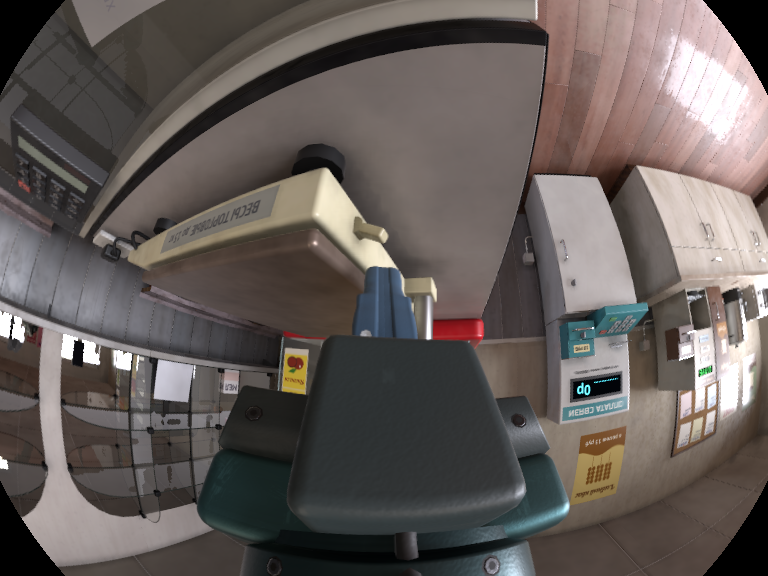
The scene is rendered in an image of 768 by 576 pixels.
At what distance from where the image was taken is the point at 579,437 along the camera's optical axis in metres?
1.02

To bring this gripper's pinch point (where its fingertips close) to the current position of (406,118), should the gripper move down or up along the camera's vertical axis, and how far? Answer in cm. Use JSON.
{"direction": "up", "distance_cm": 10.0}

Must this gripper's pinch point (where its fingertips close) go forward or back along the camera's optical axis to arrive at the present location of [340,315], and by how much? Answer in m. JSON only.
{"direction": "forward", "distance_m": 0.118}

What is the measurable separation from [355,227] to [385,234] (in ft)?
0.07

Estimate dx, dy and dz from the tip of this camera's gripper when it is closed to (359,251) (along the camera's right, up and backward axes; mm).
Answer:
(-17, 21, -21)

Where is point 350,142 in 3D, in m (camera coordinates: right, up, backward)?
(-0.023, 0.101, -0.159)

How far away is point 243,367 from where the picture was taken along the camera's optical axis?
1059 mm

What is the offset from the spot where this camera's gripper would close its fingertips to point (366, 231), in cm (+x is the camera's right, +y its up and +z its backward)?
(-1.1, 3.3, -0.7)

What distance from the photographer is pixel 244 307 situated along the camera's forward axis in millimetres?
282

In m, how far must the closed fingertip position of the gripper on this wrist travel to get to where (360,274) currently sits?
0.02

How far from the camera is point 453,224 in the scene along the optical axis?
0.835 feet

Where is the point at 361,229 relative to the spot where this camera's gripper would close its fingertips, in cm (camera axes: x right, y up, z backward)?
(-1.5, 3.5, -0.9)

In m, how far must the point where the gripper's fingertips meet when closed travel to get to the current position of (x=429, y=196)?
0.10

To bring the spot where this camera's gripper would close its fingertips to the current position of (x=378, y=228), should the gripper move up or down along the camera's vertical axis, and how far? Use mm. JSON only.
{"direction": "up", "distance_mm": 34}

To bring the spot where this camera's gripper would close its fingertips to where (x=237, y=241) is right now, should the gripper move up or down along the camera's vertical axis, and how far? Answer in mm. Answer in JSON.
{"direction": "up", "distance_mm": 27}

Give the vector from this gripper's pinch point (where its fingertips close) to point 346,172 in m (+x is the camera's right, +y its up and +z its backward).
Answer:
(-0.029, 0.085, -0.021)

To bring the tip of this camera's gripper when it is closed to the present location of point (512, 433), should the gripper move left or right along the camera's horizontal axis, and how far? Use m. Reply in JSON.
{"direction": "right", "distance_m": 0.033}

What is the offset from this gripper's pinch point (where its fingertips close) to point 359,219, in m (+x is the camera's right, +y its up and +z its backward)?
(-0.016, 0.043, -0.012)
